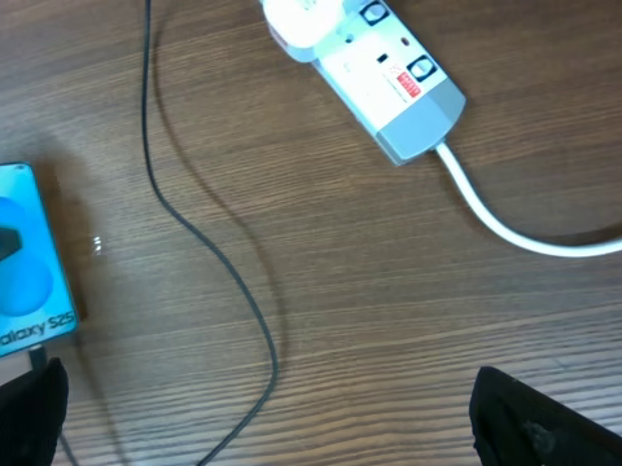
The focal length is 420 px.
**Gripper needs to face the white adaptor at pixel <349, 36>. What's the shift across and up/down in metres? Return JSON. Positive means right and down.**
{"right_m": 0.056, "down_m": -0.074}

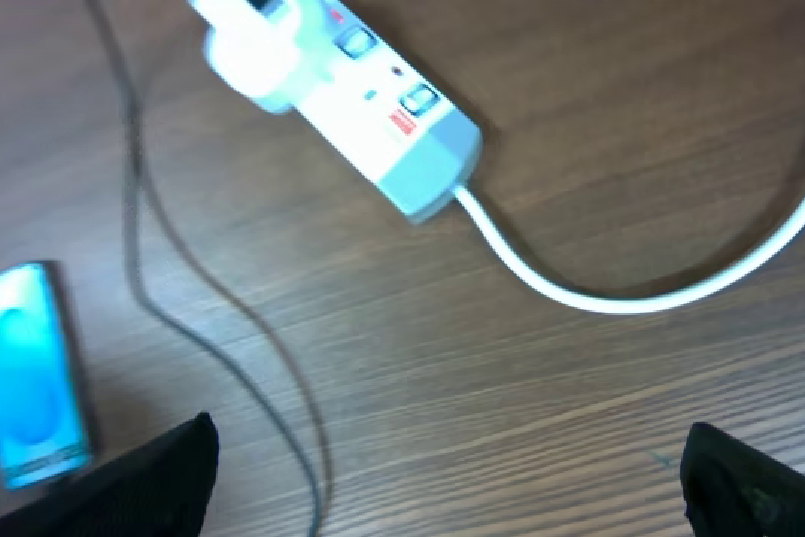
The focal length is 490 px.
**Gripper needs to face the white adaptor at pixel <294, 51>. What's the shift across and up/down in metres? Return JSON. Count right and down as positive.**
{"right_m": -0.086, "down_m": -0.069}

